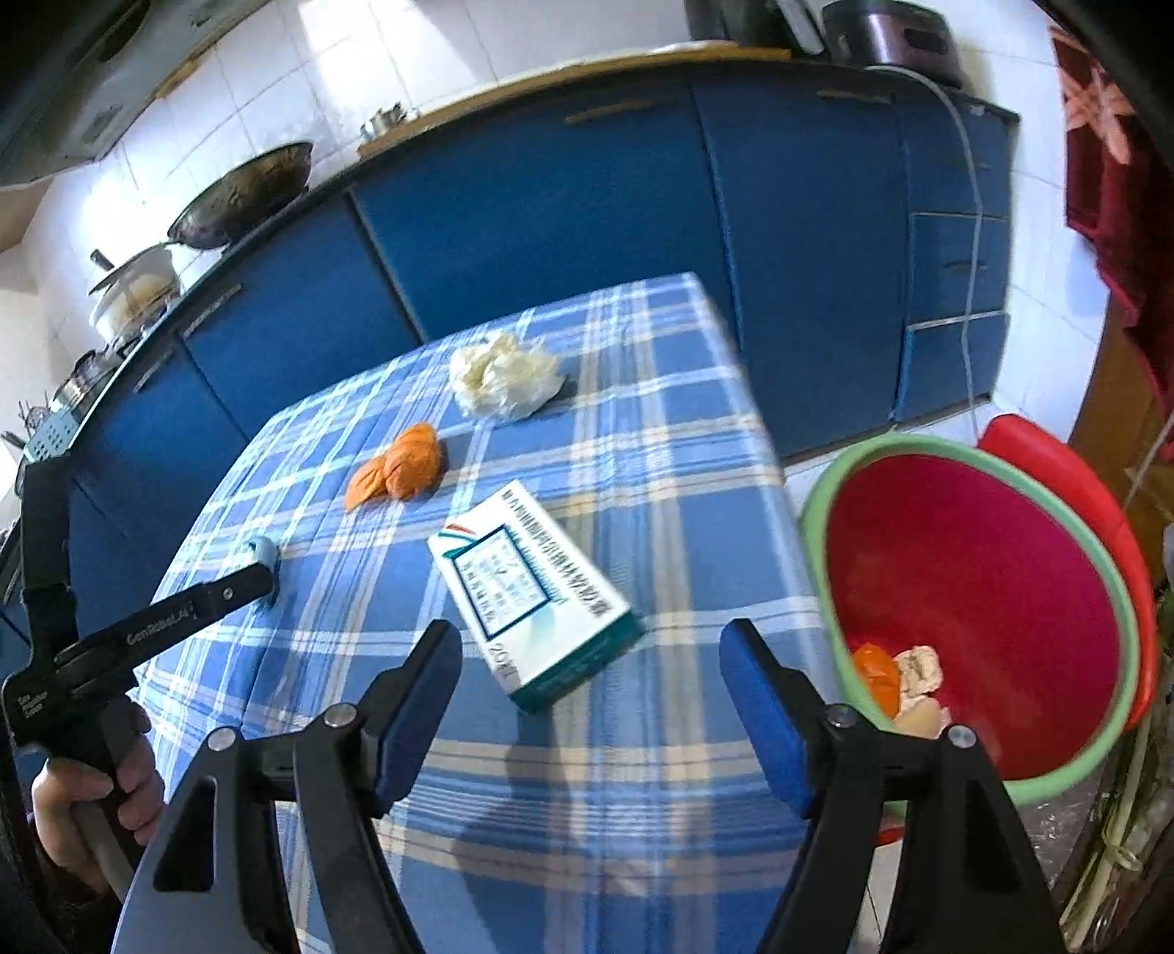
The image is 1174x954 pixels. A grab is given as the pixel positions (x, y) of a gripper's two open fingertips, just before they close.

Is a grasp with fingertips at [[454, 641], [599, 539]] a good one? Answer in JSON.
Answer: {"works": true}

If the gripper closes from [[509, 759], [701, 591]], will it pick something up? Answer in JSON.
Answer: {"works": false, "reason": "slips"}

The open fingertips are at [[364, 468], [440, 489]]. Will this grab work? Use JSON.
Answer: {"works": true}

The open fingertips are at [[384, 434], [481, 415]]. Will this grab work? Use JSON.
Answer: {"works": false, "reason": "misses"}

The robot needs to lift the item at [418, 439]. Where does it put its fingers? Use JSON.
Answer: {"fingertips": [[340, 502], [451, 439]]}

